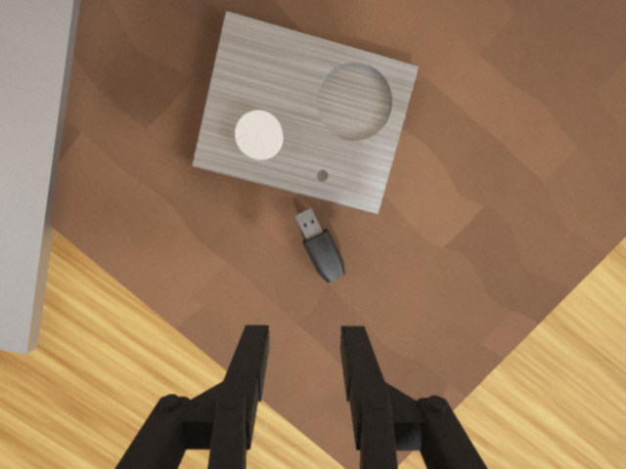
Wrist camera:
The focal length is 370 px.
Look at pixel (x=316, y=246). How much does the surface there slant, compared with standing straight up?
roughly 88°
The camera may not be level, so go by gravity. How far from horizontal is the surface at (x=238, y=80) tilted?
roughly 0°
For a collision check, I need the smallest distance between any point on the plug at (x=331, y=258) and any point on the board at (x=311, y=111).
roughly 0.005m
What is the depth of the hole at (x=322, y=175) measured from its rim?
roughly 0.003m
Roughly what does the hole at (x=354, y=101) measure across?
roughly 0.033m
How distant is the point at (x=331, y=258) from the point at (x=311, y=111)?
roughly 0.064m
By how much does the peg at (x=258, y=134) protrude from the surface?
roughly 0.007m
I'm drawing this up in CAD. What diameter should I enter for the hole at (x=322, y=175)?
roughly 0.005m
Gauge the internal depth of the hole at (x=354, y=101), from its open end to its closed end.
roughly 0.004m
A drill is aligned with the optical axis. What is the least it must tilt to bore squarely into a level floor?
roughly 7°
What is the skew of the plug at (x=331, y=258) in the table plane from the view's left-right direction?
roughly 64°
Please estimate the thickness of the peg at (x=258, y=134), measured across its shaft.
roughly 0.019m
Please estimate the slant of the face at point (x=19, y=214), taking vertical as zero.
roughly 90°
